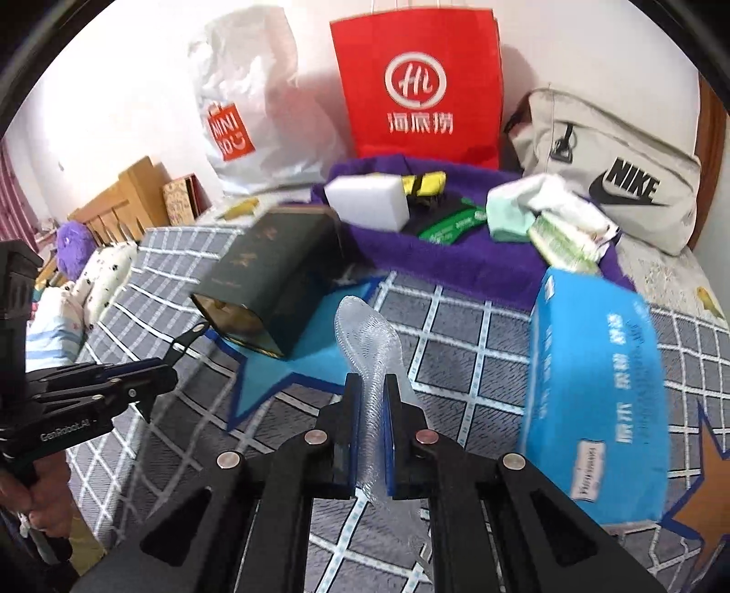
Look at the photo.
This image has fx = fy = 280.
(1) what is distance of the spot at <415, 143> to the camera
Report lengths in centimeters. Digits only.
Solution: 35
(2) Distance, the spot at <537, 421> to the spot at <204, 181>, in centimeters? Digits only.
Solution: 89
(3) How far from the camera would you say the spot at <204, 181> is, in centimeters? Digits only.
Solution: 65
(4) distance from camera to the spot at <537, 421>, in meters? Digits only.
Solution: 0.11
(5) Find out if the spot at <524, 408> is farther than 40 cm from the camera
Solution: no
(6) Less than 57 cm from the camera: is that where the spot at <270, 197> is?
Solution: yes
